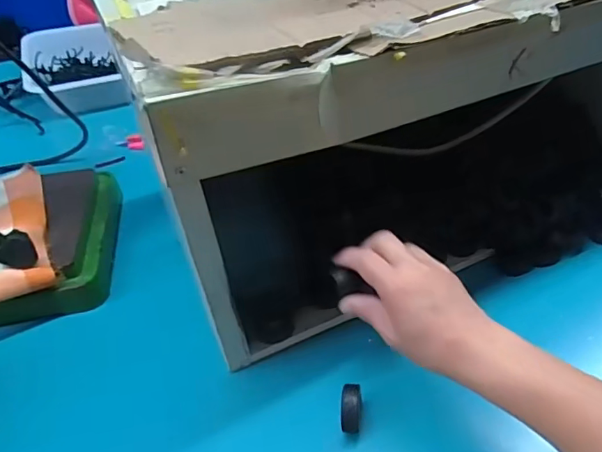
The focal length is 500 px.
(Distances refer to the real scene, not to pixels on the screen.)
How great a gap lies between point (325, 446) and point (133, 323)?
0.263 meters

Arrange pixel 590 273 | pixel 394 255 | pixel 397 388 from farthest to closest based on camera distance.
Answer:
pixel 590 273 → pixel 397 388 → pixel 394 255

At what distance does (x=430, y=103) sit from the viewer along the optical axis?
15.49 inches

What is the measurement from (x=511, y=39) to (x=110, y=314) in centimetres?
49.1

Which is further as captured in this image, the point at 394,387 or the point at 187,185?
the point at 394,387

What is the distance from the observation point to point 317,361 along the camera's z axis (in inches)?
19.25

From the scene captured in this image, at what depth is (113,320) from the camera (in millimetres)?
580

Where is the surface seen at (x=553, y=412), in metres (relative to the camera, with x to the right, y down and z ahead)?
(0.166, 0.123, 0.315)

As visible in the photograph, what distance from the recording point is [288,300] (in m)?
0.505

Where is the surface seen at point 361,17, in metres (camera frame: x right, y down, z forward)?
(0.051, -0.173, 0.408)

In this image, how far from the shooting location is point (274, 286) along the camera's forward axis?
499 mm

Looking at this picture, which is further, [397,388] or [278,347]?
[278,347]

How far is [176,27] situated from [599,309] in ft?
1.626

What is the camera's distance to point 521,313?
0.533 metres

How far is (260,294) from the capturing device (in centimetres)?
49.4

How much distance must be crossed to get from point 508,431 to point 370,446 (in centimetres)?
11.4

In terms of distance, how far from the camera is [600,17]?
0.432m

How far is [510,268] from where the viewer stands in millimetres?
557

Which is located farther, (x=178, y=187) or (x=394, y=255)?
(x=394, y=255)

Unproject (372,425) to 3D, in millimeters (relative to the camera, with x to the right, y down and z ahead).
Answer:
(63, 170, 433)

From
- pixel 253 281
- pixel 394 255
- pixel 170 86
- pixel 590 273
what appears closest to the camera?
pixel 170 86

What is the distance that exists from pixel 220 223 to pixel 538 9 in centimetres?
33.5

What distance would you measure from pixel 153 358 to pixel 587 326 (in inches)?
18.29
